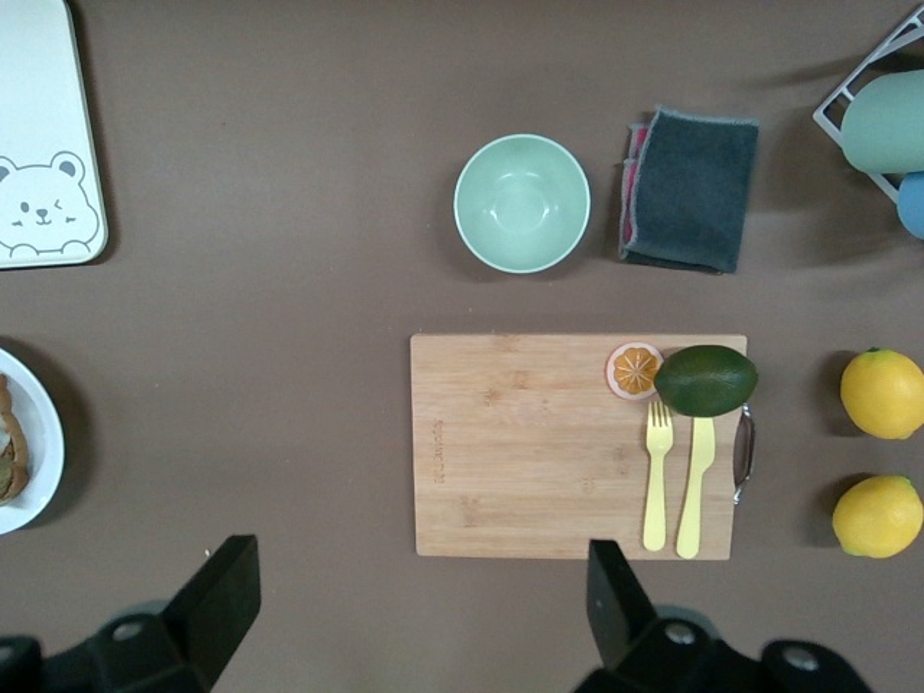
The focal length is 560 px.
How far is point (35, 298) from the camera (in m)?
0.593
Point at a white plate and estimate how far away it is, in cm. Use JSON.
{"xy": [33, 407], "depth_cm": 60.2}
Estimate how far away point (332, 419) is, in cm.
59.4
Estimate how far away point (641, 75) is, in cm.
52.2
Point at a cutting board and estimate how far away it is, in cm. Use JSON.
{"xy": [530, 458], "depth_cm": 57.3}
